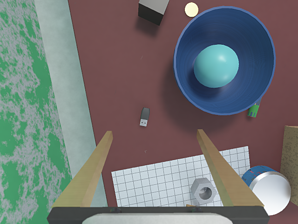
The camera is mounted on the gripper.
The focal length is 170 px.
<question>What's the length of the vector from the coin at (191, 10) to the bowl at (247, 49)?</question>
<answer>11.8 centimeters</answer>
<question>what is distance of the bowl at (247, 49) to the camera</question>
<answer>28.4 centimeters</answer>
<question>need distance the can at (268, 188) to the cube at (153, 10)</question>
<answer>36.0 centimeters</answer>
